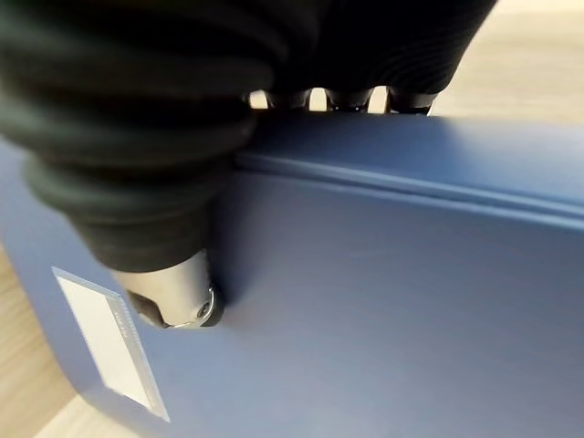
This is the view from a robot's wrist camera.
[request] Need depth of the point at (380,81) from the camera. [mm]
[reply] Around 80 millimetres.
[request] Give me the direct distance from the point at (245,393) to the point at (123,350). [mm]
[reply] Around 81 millimetres.
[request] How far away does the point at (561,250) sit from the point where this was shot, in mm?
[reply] Around 52 millimetres.
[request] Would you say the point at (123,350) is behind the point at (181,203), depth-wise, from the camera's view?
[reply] Yes.
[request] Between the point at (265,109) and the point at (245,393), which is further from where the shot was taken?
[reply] The point at (245,393).
